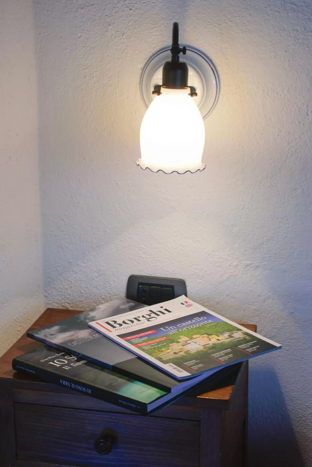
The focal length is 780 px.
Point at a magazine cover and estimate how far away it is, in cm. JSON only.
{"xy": [184, 337], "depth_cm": 134.8}
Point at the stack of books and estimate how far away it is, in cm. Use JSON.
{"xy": [139, 351], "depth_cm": 130.2}
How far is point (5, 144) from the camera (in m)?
1.42
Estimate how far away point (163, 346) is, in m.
1.32
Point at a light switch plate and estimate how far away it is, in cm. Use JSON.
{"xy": [154, 289], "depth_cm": 156.7}
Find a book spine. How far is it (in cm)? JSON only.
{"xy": [109, 366], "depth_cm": 127.8}
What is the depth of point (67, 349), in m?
1.32
